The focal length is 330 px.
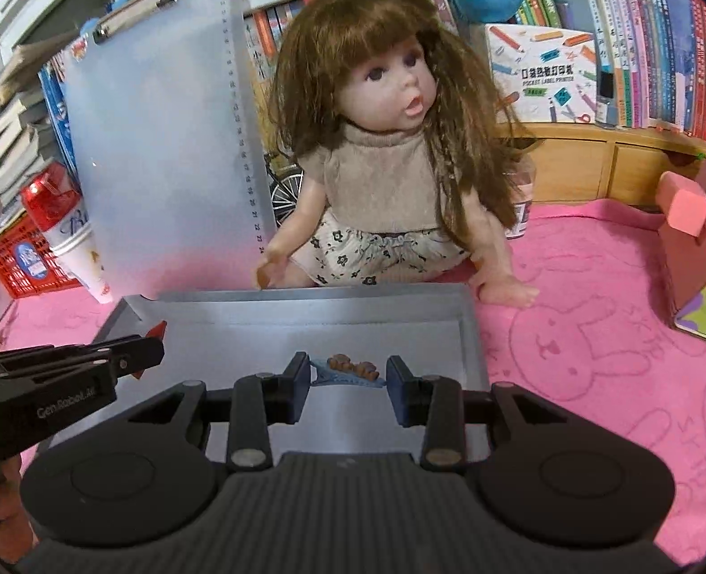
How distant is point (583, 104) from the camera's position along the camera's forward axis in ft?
0.758

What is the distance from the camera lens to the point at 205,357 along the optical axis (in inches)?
9.14

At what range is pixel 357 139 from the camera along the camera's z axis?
8.29 inches

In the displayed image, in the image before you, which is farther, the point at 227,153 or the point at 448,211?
the point at 227,153

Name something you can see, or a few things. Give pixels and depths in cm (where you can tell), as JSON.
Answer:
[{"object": "pink toy house", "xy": [684, 246]}, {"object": "doll", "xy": [387, 175], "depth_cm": 22.4}]

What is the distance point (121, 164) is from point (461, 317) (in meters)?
0.336

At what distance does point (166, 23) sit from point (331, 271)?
0.922 feet

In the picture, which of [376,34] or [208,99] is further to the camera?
[208,99]

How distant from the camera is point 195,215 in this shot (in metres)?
0.272

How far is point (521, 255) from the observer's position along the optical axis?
0.261m

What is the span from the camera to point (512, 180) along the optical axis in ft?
0.745

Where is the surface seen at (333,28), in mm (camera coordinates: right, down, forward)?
(-11, -144, 146)

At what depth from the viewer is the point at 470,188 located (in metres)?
0.216

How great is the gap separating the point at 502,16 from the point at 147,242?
39.8 centimetres

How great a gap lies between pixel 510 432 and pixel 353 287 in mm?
165

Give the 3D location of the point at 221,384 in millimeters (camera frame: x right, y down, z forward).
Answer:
(-91, 67, 213)

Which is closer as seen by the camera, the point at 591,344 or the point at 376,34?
the point at 376,34

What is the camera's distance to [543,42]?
0.201 metres
